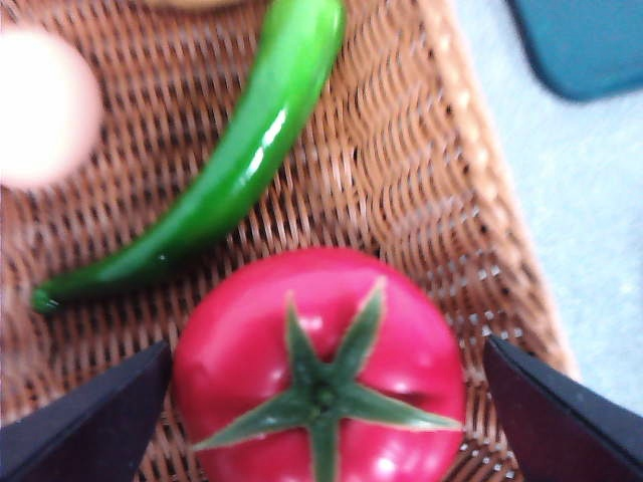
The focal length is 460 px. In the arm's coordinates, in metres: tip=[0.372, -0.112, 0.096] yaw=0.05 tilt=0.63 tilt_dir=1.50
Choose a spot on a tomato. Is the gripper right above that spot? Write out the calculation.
Tomato: pixel (322, 363)
Spot straight below the gripper: (332, 351)
Gap right in the image ≈ -0.003 m
Gap up in the image ≈ -0.003 m
Image right, in the arm's axes = (cos(yaw), sin(yaw)) = (cos(0.05), sin(0.05)) = (0.999, 0.050)
Image up, in the arm's axes = (-sin(yaw), cos(yaw)) = (-0.050, 0.999)
Move = gap right · image right + gap up · image up = -0.003 · (0.999, 0.050) + (-0.003) · (-0.050, 0.999) = (-0.003, -0.003) m
Target = tip + move = (0.372, -0.112) + (-0.003, -0.003) = (0.369, -0.115) m
Distance to move = √((-0.003)² + (-0.003)²) = 0.004 m
Lined up (within 0.02 m)? 0.004 < 0.02, so yes
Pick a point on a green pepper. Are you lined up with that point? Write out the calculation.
Green pepper: pixel (241, 152)
Spot straight below the gripper: (332, 351)
Gap right in the image ≈ -0.029 m
Gap up in the image ≈ 0.073 m
Image right, in the arm's axes = (cos(yaw), sin(yaw)) = (cos(0.05), sin(0.05)) = (0.999, 0.050)
Image up, in the arm's axes = (-sin(yaw), cos(yaw)) = (-0.050, 0.999)
Move = gap right · image right + gap up · image up = -0.029 · (0.999, 0.050) + 0.073 · (-0.050, 0.999) = (-0.033, 0.071) m
Target = tip + move = (0.372, -0.112) + (-0.033, 0.071) = (0.339, -0.041) m
Distance to move = √((-0.033)² + 0.071²) = 0.078 m
Lined up (within 0.02 m)? 0.078 ≥ 0.02, so no
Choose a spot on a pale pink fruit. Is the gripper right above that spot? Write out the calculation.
Pale pink fruit: pixel (39, 106)
Spot straight below the gripper: (332, 351)
Gap right in the image ≈ -0.094 m
Gap up in the image ≈ 0.080 m
Image right, in the arm's axes = (cos(yaw), sin(yaw)) = (cos(0.05), sin(0.05)) = (0.999, 0.050)
Image up, in the arm's axes = (-sin(yaw), cos(yaw)) = (-0.050, 0.999)
Move = gap right · image right + gap up · image up = -0.094 · (0.999, 0.050) + 0.080 · (-0.050, 0.999) = (-0.098, 0.075) m
Target = tip + move = (0.372, -0.112) + (-0.098, 0.075) = (0.274, -0.037) m
Distance to move = √((-0.098)² + 0.075²) = 0.123 m
Lined up (within 0.02 m)? 0.123 ≥ 0.02, so no
